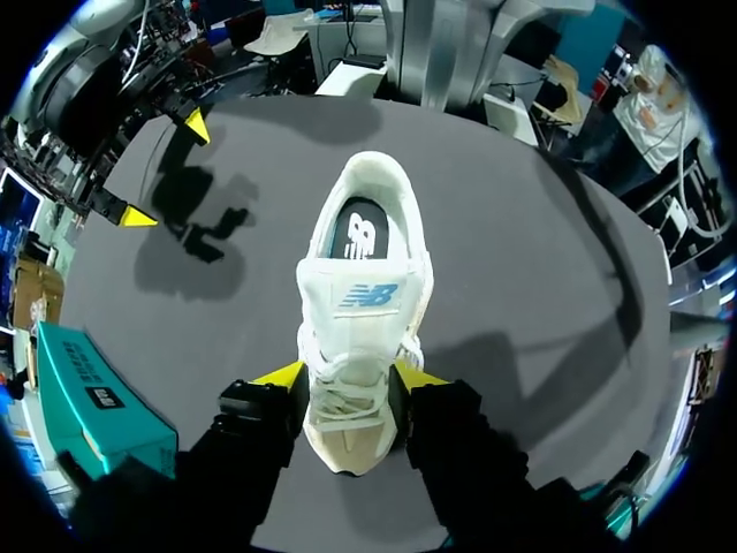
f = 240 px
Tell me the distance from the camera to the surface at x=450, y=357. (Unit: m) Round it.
0.24 meters
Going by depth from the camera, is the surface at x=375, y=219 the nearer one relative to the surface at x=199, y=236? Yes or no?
yes
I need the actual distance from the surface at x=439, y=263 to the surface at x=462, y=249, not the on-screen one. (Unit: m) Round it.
0.04 meters
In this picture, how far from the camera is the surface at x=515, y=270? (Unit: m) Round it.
0.27 meters
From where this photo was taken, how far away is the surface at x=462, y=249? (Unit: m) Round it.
0.28 meters
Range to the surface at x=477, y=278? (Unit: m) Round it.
0.26 meters
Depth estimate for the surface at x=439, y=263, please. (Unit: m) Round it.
0.27 meters
